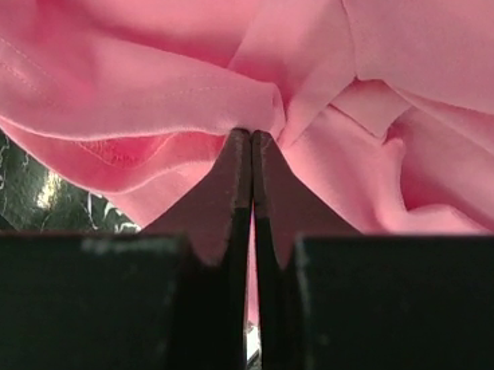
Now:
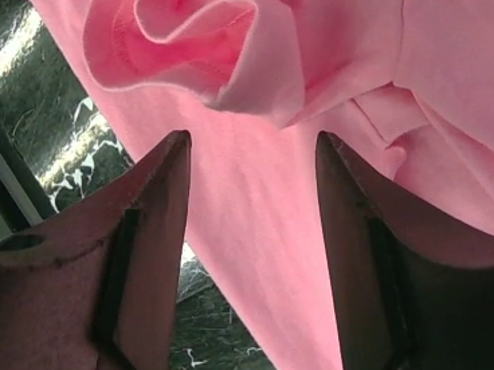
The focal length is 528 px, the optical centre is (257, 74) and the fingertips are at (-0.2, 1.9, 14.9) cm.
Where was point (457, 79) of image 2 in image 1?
[420, 52]
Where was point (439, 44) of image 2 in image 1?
[390, 23]
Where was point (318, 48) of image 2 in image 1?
[276, 69]
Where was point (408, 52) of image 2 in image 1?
[361, 42]
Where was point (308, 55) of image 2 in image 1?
[270, 80]
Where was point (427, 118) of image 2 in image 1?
[407, 101]
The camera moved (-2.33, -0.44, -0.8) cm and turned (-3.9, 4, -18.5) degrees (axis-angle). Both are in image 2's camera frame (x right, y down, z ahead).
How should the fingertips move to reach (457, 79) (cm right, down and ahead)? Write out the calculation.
In image 1: (420, 52)
Lens distortion: small
Corrected for the turn = (420, 52) rotated by (3.9, -4, 18.5) degrees = (386, 63)
Parallax in x = 386 - 457 = -71 px
Pixels from centre = 386 - 257 = 129 px
Depth = (focal length * move right - pixels from centre * move ahead) / parallax = (528 * (-2.33) - 129 * (-0.8)) / (-71) = (-1230.24 - (-103.2)) / (-71) = -1127.04 / (-71) = 15.9 cm
Right of the camera = (x - centre x) * depth / focal length = (457 - 257) * 15.9 / 528 = 6.0 cm
Down from the camera = (y - centre y) * depth / focal length = (79 - 74) * 15.9 / 528 = 0.2 cm
Offset = (right, down, depth) - fingertips = (6.0, 0.2, 15.9) - (-0.2, 1.9, 14.9) = (6.2, -1.7, 1.0) cm
Between the fingers? no
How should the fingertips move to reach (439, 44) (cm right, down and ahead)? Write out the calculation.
In image 1: (390, 23)
Lens distortion: small
Corrected for the turn = (390, 23) rotated by (3.9, -4, 18.5) degrees = (368, 27)
Parallax in x = 368 - 439 = -71 px
Pixels from centre = 368 - 257 = 111 px
Depth = (focal length * move right - pixels from centre * move ahead) / parallax = (528 * (-2.33) - 111 * (-0.8)) / (-71) = (-1230.24 - (-88.8)) / (-71) = -1141.44 / (-71) = 16.1 cm
Right of the camera = (x - centre x) * depth / focal length = (439 - 257) * 16.1 / 528 = 5.5 cm
Down from the camera = (y - centre y) * depth / focal length = (44 - 74) * 16.1 / 528 = -0.9 cm
Offset = (right, down, depth) - fingertips = (5.5, -0.9, 16.1) - (-0.2, 1.9, 14.9) = (5.7, -2.8, 1.2) cm
Between the fingers? no
